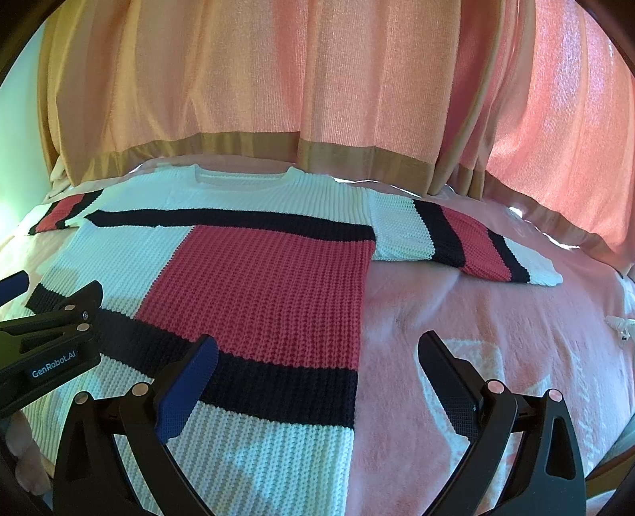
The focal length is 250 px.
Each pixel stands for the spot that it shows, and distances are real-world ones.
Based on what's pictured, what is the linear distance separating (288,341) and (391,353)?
92mm

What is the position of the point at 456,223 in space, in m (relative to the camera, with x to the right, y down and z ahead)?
(0.231, -0.059, 0.360)

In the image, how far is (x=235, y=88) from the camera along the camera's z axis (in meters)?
0.37

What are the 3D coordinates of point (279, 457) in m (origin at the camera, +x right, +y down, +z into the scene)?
(-0.026, 0.131, 0.121)

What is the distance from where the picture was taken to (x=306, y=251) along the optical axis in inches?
10.89

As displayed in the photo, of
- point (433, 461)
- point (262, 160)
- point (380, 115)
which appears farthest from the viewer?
point (262, 160)

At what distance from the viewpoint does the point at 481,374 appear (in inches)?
7.15

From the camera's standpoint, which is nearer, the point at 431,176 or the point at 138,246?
the point at 138,246

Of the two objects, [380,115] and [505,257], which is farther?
[380,115]

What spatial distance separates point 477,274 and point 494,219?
0.784 ft

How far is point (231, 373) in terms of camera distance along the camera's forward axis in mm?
162

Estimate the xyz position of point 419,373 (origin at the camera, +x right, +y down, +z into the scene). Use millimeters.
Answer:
(90, 101, 185)

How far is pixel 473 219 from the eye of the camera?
383mm

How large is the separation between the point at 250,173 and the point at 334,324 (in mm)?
373

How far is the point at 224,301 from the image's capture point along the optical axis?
21.0cm

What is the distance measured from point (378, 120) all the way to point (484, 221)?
0.29m

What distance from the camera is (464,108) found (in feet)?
1.11

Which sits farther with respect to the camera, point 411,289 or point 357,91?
point 357,91

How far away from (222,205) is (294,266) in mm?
173

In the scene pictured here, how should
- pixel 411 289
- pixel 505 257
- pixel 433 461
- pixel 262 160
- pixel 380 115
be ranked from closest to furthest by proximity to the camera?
pixel 433 461 < pixel 411 289 < pixel 505 257 < pixel 380 115 < pixel 262 160

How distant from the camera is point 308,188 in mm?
405

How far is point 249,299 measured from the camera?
217mm

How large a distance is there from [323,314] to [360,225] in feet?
0.52
